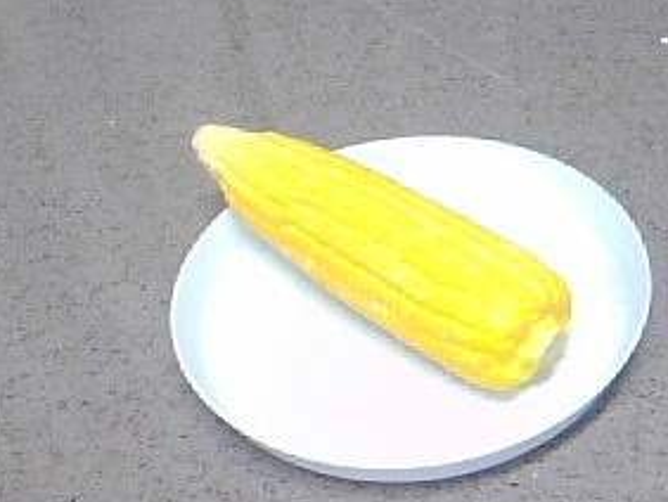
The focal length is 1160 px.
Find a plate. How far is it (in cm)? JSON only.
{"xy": [302, 375], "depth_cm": 43.9}
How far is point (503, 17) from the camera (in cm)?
60.4
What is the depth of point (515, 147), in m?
0.494
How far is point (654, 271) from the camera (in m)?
0.465
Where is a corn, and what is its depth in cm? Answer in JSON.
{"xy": [465, 297], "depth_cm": 40.1}
